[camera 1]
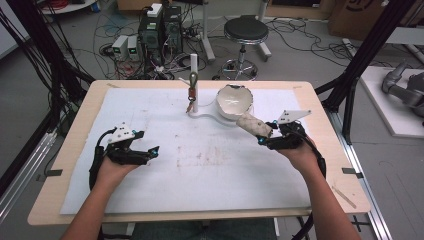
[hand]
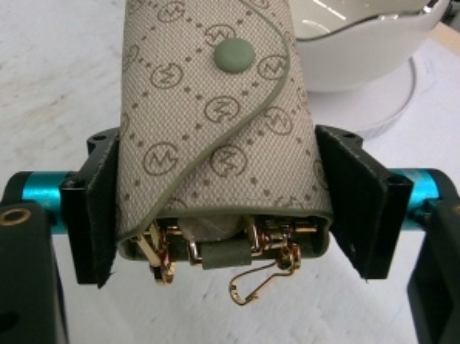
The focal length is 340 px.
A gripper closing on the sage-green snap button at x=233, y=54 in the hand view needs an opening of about 11 mm.
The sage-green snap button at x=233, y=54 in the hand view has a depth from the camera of 91 mm.
